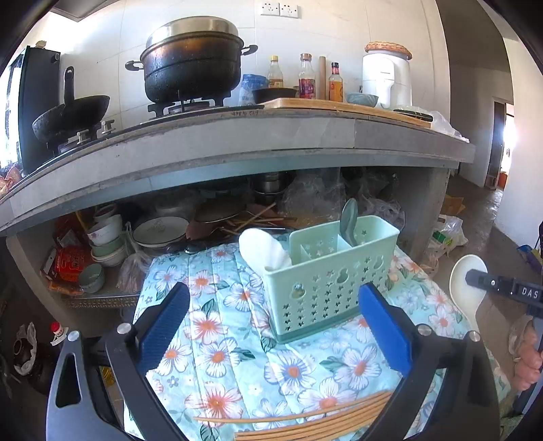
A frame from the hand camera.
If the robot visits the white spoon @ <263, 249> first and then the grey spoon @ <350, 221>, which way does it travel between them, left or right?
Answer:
right
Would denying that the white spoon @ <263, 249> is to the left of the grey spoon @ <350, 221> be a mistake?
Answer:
yes
